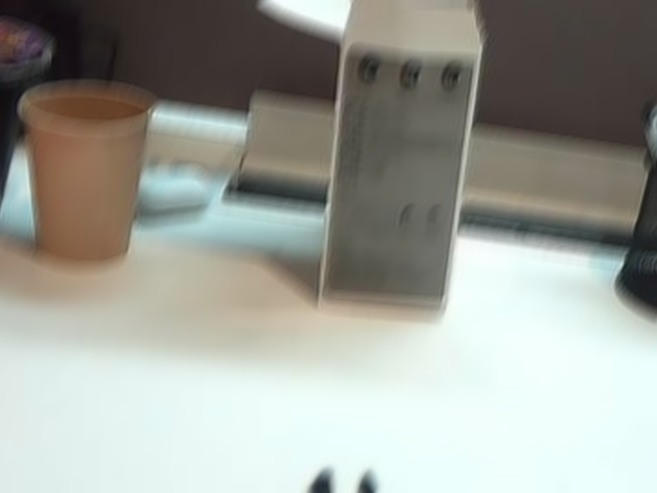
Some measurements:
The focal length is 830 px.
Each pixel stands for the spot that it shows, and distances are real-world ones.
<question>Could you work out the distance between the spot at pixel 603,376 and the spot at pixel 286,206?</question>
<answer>10.8 inches</answer>
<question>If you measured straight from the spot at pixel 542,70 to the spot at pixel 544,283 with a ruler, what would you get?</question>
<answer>8.6 inches</answer>
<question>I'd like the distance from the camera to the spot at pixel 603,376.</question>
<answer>18.7 inches</answer>
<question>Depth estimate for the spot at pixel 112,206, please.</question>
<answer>20.2 inches</answer>
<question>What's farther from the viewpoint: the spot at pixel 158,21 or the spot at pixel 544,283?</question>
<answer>the spot at pixel 158,21</answer>
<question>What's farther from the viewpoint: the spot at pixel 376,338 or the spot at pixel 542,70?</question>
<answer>the spot at pixel 542,70</answer>
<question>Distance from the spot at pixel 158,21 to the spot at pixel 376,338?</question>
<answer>14.7 inches</answer>
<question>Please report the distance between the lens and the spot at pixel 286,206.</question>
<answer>25.3 inches</answer>
